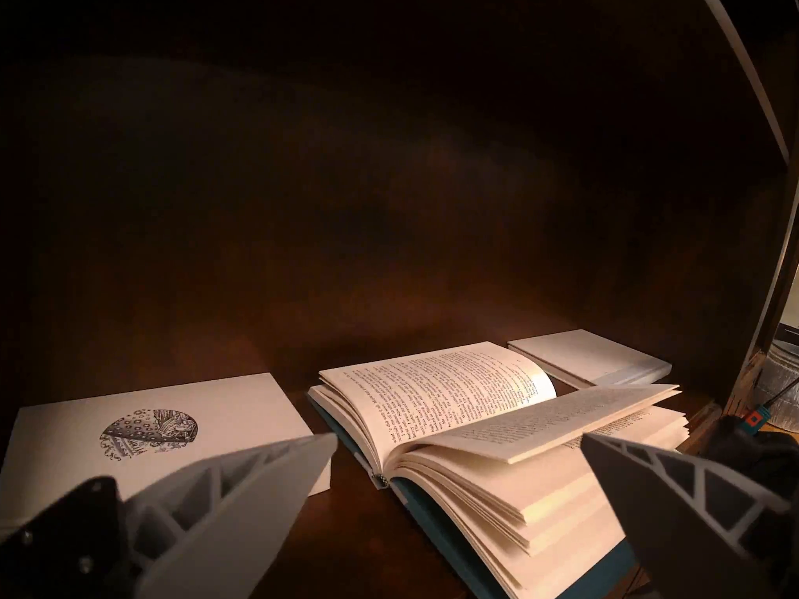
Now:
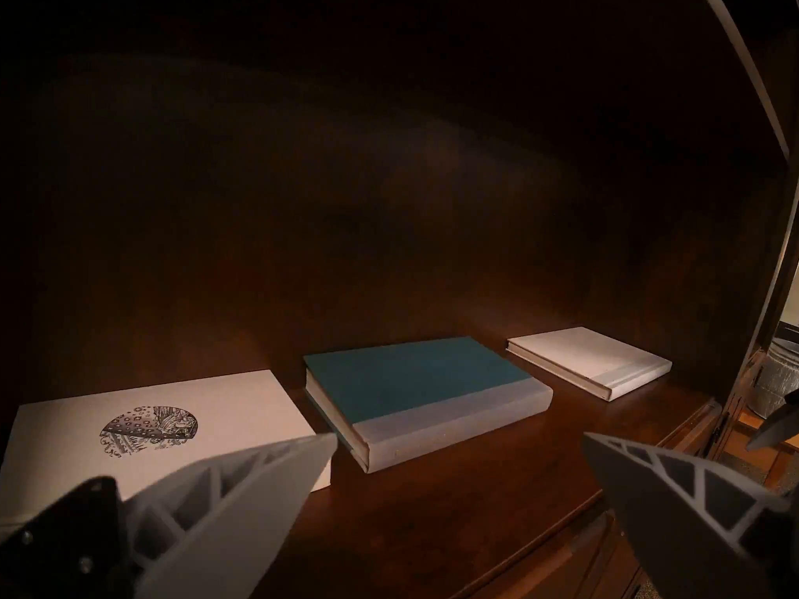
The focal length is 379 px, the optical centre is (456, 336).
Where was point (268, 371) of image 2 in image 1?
[268, 374]
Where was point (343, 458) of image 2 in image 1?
[344, 459]
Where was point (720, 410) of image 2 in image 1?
[721, 412]
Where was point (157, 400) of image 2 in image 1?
[157, 403]
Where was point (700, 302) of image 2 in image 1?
[700, 304]
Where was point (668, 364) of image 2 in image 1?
[668, 366]
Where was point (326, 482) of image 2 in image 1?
[326, 484]
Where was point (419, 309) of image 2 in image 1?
[419, 312]
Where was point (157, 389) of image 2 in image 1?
[158, 392]
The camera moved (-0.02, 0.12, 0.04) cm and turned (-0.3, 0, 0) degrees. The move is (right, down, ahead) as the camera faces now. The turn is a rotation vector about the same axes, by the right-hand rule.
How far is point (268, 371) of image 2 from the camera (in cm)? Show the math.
Same point in image 1: (268, 374)
Lens distortion: small
With the camera's turn undone = (268, 374) rotated by (0.3, 0, 0) degrees = (268, 372)
Disparity in y = 372 - 371 = 1 px, too small to triangulate
Depth by eye: about 38.0 cm
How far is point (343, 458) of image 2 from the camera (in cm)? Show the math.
Same point in image 1: (344, 459)
Lens distortion: small
With the camera's turn undone = (344, 459) rotated by (0.3, 0, 0) degrees = (344, 457)
Disparity in x = 344 - 343 = 1 px, too small to triangulate
Depth by eye: about 31.9 cm
